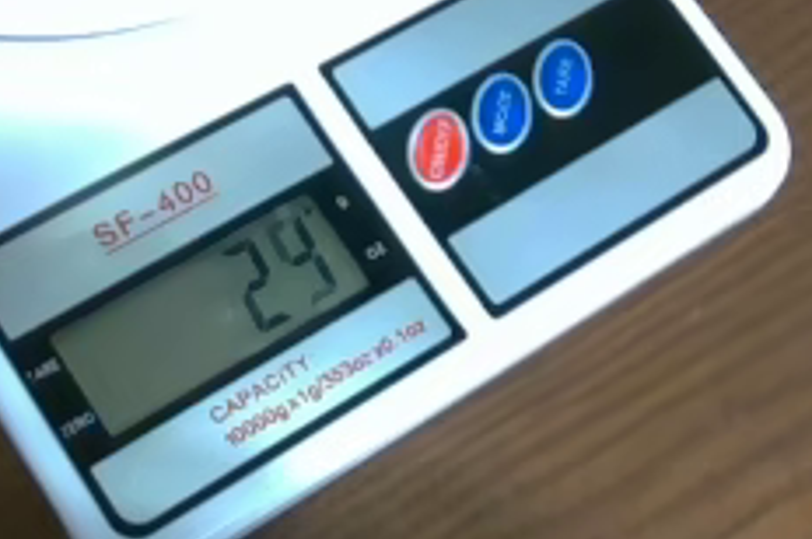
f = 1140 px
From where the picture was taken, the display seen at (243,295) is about 7 in away.
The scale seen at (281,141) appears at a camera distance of 8 in.
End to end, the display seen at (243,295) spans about 2 in.
